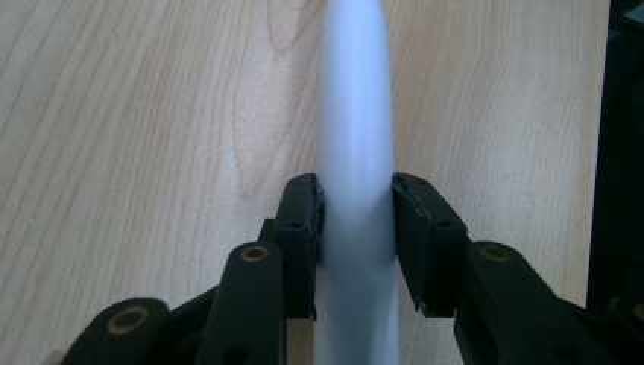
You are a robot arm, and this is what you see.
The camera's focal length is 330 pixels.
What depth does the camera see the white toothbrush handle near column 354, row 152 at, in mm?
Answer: 91 mm
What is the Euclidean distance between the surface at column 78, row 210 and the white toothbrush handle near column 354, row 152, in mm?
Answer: 94 mm
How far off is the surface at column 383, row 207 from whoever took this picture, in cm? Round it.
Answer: 9 cm
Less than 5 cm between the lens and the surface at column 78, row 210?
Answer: no
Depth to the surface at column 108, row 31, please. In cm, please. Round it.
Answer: 12 cm
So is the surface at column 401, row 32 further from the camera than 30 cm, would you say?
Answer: no
